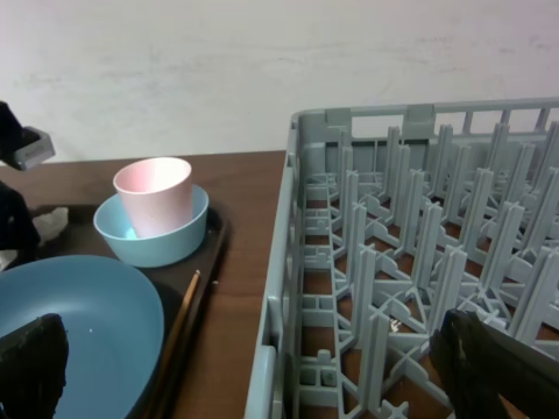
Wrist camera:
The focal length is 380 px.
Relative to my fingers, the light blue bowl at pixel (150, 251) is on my left.
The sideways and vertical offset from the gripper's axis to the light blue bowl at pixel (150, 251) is 9 centimeters to the left and 12 centimeters down.
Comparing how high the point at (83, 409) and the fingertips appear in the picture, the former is lower.
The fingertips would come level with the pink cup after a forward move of 25 centimeters.
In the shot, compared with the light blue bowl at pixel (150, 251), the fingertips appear lower.
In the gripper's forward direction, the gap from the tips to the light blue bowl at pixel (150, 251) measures 24 centimeters.
